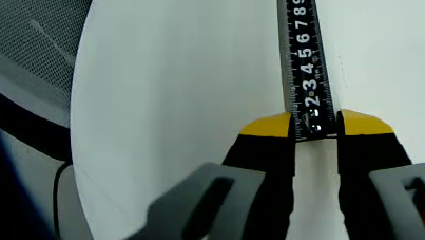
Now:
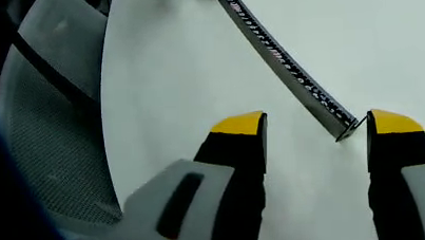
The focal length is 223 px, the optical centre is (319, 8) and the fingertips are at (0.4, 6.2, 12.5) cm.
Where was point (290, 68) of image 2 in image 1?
[303, 13]
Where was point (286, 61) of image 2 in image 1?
[304, 2]
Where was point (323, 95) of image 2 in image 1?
[319, 70]
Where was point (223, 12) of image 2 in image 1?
out of view
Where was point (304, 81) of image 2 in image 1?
[308, 41]
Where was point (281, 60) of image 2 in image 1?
out of view
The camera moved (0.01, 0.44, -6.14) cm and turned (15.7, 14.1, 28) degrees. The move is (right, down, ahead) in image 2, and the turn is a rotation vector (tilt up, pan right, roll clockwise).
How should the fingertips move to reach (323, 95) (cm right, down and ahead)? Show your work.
In image 1: (319, 70)
Lens distortion: small
Without the rotation = (319, 70) rotated by (-15.7, -14.1, -28) degrees = (312, 148)
Disparity in y = 148 - 95 = 53 px
Pixels from centre = 148 - 8 = 140 px
Depth = (focal length * move down - pixels from centre * move ahead) / disparity = (223 * 0.44 - 140 * (-6.14)) / 53 = (98.12 - (-859.6)) / 53 = 957.72 / 53 = 18.1 cm
Right of the camera ~ 0.3 cm
Down from the camera ~ 7.5 cm
From the fingertips = (right, down, depth) - fingertips = (0.3, 7.5, 18.1) - (0.4, 6.2, 12.5) = (-0.1, 1.3, 5.6) cm
Between the fingers? no
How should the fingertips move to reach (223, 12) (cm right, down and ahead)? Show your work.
In image 1: out of view, so can't triangulate
Estimated depth ~ 28.2 cm
Right of the camera ~ -13.0 cm
Down from the camera ~ 0.5 cm
From the fingertips = (right, down, depth) - fingertips = (-13.0, 0.5, 28.2) - (0.4, 6.2, 12.5) = (-13.4, -5.7, 15.7) cm
Between the fingers? no
